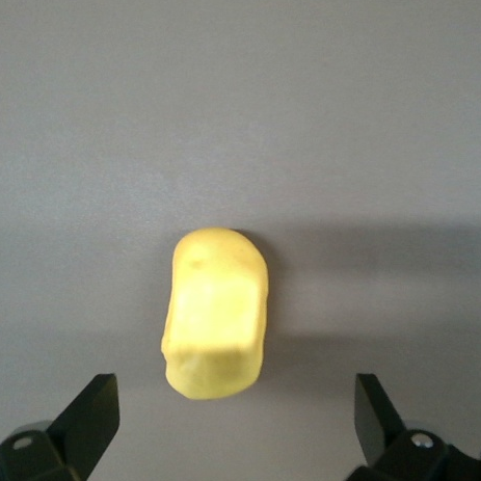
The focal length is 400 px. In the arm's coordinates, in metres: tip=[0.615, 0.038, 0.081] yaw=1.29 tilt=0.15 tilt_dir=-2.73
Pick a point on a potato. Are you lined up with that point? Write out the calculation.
Potato: pixel (215, 312)
Spot straight below the gripper: (247, 379)
Offset right in the picture ≈ -0.014 m
Offset up in the picture ≈ 0.033 m
Picture right, in the arm's axes = (cos(yaw), sin(yaw)) = (cos(1.29), sin(1.29)) = (0.277, 0.961)
Picture up, in the arm's axes = (-sin(yaw), cos(yaw)) = (-0.961, 0.277)
Move = offset right * picture right + offset up * picture up = -0.014 * (0.277, 0.961) + 0.033 * (-0.961, 0.277) = (-0.036, -0.004) m
Target = tip + move = (0.615, 0.038) + (-0.036, -0.004) = (0.579, 0.034) m
Length of the move = sqrt((-0.036)^2 + (-0.004)^2) = 0.036 m
Lined up (within 0.02 m)? 0.036 >= 0.02, so no
